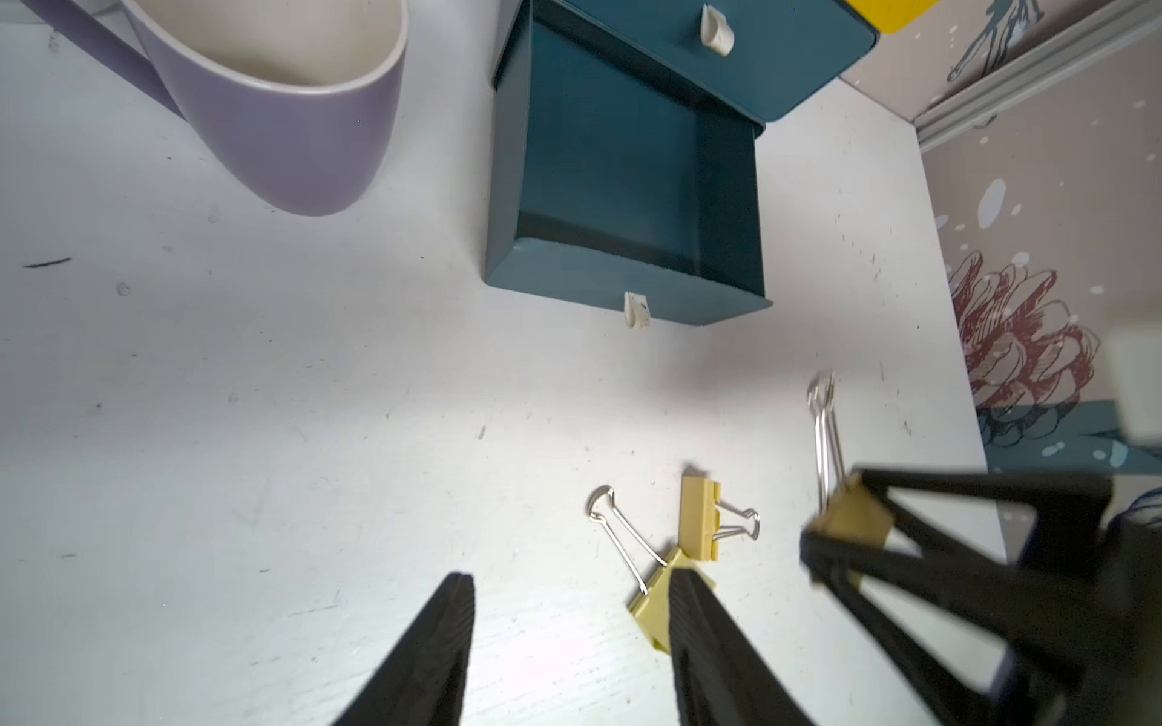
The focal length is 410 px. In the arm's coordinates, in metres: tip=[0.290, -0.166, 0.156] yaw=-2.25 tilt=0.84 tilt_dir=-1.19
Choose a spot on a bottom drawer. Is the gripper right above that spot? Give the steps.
Bottom drawer: pixel (623, 172)
Where the gripper would land: (444, 516)
Gap right in the picture ≈ 0.120 m
Gap up in the picture ≈ 0.235 m
Picture right, in the arm's axes = (cos(yaw), sin(yaw)) = (cos(-2.25), sin(-2.25)) = (-0.628, -0.778)
Picture up, in the arm's axes = (-sin(yaw), cos(yaw)) = (0.778, -0.628)
Move = gap right * picture right + gap up * picture up = 0.120 * (-0.628, -0.778) + 0.235 * (0.778, -0.628) = (0.107, -0.241) m
Goal = tip + move = (0.290, -0.166) + (0.107, -0.241) = (0.397, -0.407) m
Distance to move = sqrt(0.107^2 + (-0.241)^2) = 0.264 m
Lined up (within 0.02 m)? 0.264 >= 0.02, so no
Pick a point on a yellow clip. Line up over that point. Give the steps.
Yellow clip: pixel (699, 533)
Where the gripper would land: (444, 516)
Gap right in the picture ≈ 0.165 m
Gap up in the picture ≈ -0.018 m
Picture right, in the arm's axes = (cos(yaw), sin(yaw)) = (cos(-2.25), sin(-2.25)) = (-0.628, -0.778)
Picture up, in the arm's axes = (-sin(yaw), cos(yaw)) = (0.778, -0.628)
Move = gap right * picture right + gap up * picture up = 0.165 * (-0.628, -0.778) + (-0.018) * (0.778, -0.628) = (-0.118, -0.117) m
Goal = tip + move = (0.290, -0.166) + (-0.118, -0.117) = (0.172, -0.283) m
Distance to move = sqrt((-0.118)^2 + (-0.117)^2) = 0.166 m
Already lined up (within 0.02 m)? 0.166 >= 0.02, so no
